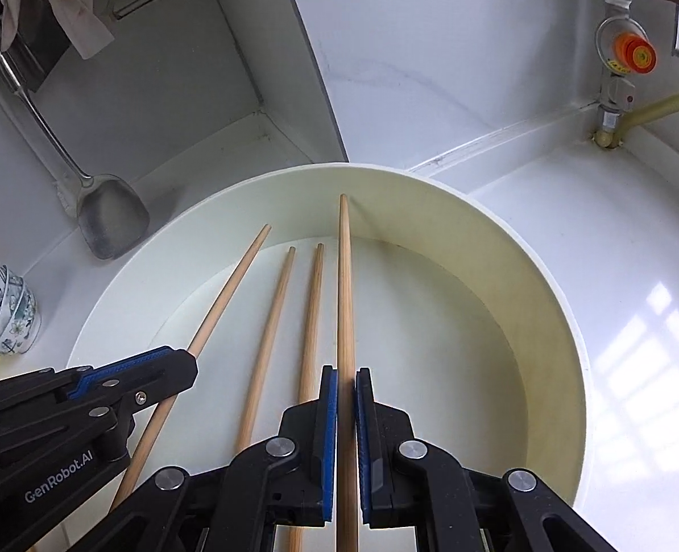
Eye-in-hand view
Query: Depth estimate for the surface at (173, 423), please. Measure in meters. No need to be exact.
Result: 0.19 m.
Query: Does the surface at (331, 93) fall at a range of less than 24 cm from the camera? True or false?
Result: True.
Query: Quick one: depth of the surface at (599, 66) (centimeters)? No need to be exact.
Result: 24 cm.
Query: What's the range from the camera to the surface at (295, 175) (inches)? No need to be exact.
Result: 9 in.
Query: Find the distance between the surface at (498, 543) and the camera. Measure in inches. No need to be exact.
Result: 2 in.
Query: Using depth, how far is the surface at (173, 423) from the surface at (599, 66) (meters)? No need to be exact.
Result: 0.50 m.
